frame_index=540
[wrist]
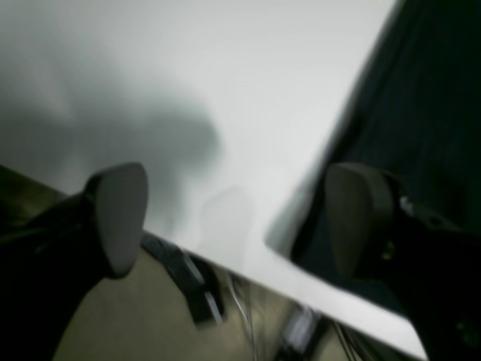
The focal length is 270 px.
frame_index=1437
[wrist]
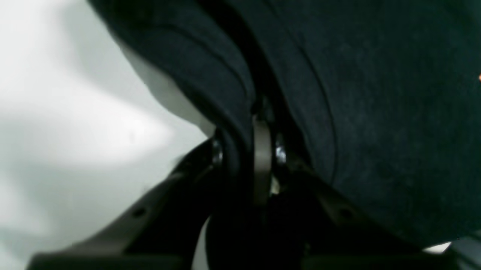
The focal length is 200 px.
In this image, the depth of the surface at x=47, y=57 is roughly 118 millimetres.
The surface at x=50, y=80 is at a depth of 121 millimetres.
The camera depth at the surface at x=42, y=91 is 121 millimetres.
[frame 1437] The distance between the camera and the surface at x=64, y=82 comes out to 122 millimetres.
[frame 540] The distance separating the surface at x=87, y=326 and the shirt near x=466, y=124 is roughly 1072 millimetres.
